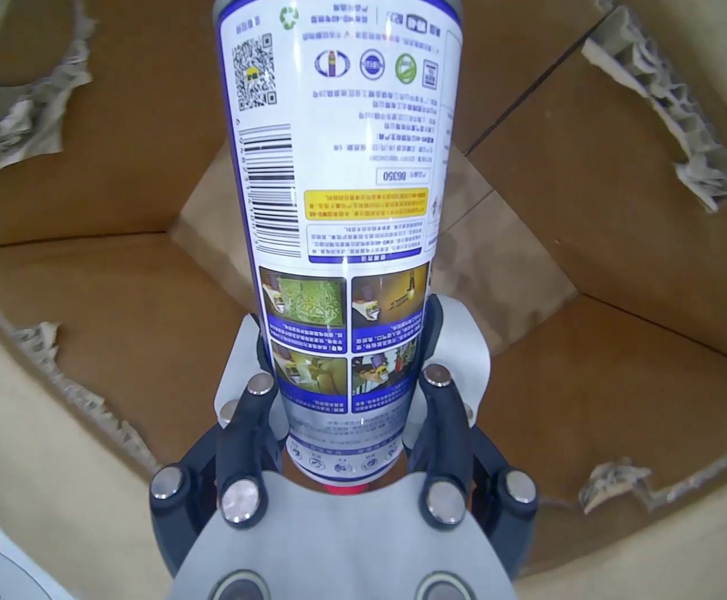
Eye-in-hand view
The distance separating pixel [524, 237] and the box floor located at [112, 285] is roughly 29.6 cm.
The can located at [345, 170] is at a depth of 6.0 cm.
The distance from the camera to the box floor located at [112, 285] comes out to 16.9 cm.
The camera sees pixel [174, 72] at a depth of 14.1 cm.
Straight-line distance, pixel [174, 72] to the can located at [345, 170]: 16.2 cm.
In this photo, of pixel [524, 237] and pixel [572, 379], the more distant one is pixel [524, 237].
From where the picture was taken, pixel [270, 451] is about 7.7 cm away.
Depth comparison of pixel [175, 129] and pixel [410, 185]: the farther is pixel [175, 129].
